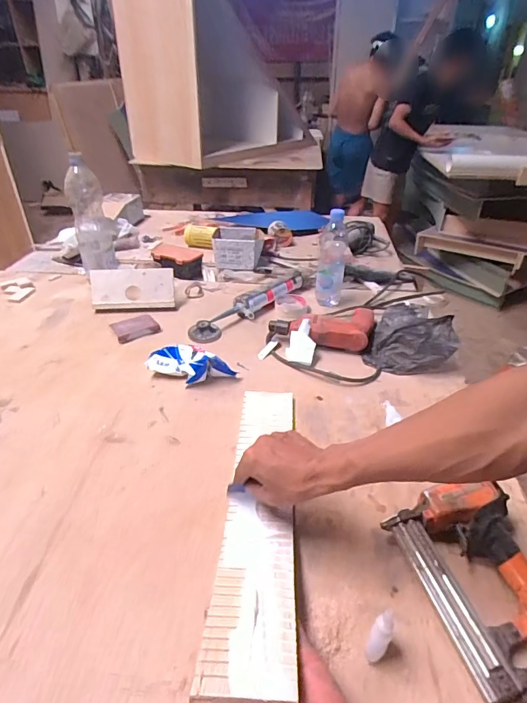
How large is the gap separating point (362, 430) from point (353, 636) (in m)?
0.317

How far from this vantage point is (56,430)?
27.82 inches

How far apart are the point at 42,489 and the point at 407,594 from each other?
50.8 centimetres

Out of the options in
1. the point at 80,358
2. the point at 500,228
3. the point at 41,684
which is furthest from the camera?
the point at 500,228

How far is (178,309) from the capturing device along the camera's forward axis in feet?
3.419

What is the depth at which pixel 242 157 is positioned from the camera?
247.9 cm

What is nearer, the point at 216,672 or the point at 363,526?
the point at 216,672

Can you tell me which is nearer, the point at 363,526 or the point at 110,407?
the point at 363,526

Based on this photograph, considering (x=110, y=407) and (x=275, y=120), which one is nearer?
(x=110, y=407)

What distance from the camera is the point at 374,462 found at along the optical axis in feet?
1.452

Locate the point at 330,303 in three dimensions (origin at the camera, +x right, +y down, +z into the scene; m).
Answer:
(0.174, -0.125, 1.097)

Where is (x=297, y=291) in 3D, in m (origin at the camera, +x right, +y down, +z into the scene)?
(0.091, -0.158, 1.119)

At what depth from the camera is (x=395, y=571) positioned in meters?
0.532

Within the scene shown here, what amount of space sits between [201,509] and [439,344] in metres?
0.551

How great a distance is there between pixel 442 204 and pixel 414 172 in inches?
10.08

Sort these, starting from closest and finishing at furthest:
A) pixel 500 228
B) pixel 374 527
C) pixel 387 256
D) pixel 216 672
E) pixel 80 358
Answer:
pixel 216 672
pixel 374 527
pixel 80 358
pixel 387 256
pixel 500 228

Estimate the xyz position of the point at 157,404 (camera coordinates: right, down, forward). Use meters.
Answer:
(-0.190, 0.095, 0.757)

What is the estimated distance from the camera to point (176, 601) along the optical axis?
49.7 centimetres

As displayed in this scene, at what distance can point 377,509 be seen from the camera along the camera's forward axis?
0.607 m

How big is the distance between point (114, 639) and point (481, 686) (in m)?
0.381

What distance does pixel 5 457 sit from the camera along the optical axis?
2.127 feet

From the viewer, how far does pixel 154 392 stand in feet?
2.577

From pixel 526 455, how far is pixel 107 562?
0.484 meters
